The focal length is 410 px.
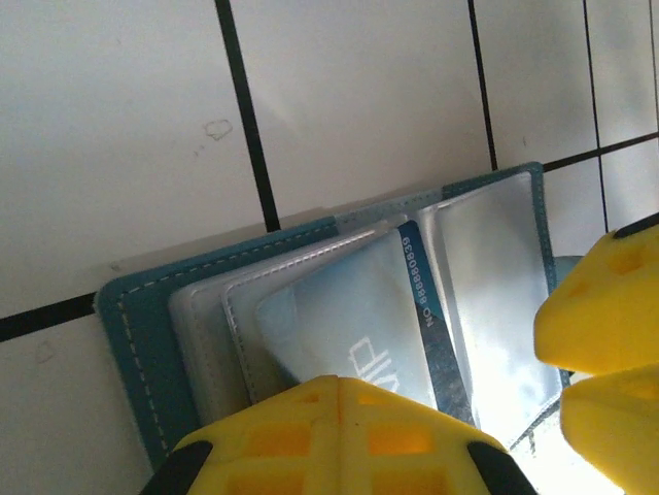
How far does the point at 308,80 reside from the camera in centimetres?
10.6

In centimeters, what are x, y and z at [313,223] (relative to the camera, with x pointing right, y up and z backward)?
(-0.4, 0.7, -10.5)

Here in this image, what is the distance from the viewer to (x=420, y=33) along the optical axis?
13.2cm

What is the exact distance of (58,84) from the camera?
7.4 cm

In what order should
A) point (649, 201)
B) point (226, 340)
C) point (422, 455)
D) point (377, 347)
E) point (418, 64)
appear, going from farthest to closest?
point (649, 201), point (418, 64), point (377, 347), point (226, 340), point (422, 455)

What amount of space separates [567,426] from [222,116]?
102mm

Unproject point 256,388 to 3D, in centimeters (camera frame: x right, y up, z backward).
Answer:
(-1.5, -3.0, -8.7)

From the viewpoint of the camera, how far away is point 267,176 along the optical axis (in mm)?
100

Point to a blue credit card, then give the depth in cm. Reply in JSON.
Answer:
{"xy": [360, 320], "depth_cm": 10.3}

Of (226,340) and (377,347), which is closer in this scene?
(226,340)

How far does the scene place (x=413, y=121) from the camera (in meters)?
0.13

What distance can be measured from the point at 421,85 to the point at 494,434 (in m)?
0.12

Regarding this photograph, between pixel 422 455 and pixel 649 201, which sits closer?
pixel 422 455

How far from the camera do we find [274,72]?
10.1cm

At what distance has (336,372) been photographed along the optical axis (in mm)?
98

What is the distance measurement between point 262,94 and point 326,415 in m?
0.07

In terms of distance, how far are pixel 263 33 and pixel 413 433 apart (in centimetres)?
9.4

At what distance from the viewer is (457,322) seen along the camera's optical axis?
5.14 inches
